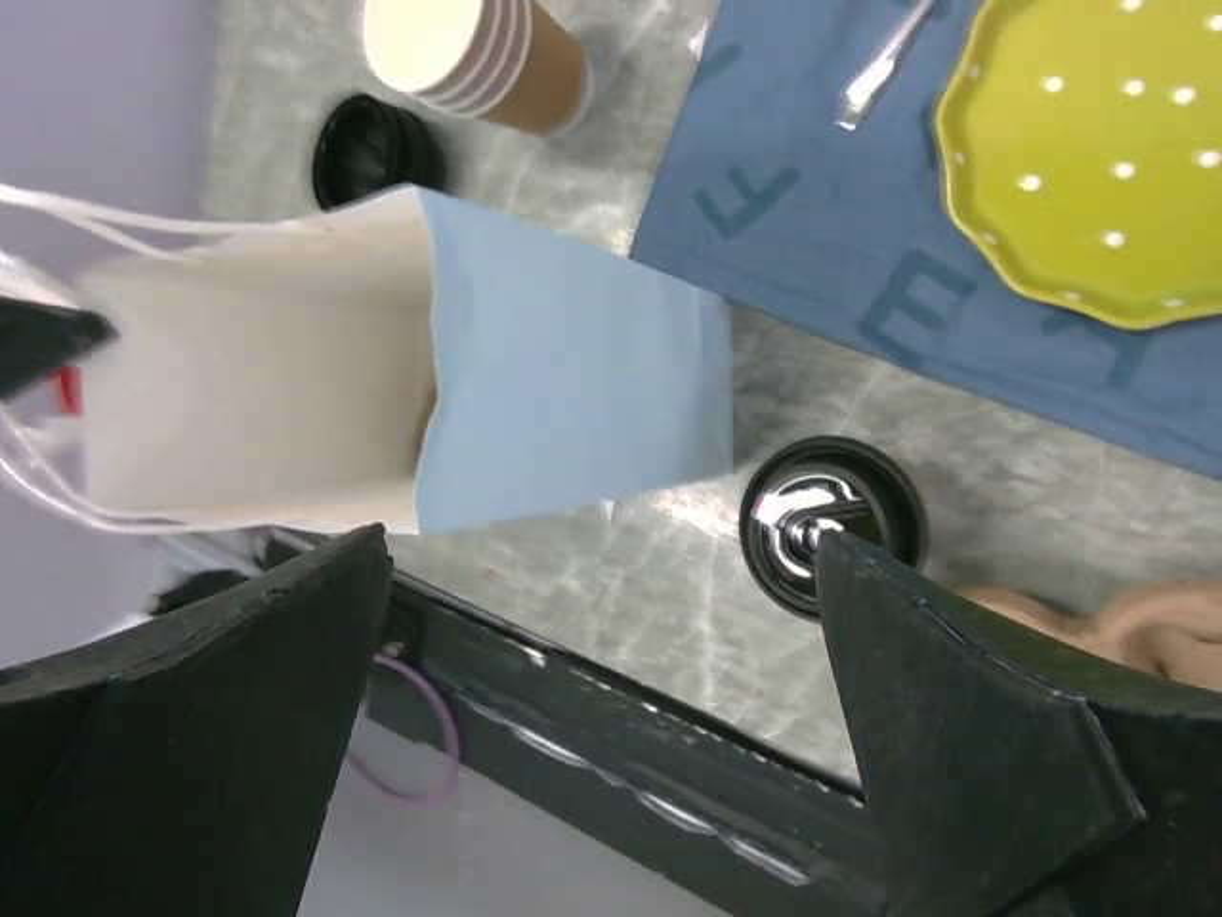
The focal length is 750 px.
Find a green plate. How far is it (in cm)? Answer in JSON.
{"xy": [1079, 113], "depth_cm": 36.0}
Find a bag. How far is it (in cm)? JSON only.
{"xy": [409, 362], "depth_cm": 50.2}
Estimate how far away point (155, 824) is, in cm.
7.8
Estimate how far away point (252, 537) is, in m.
0.704
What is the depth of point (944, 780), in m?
0.089
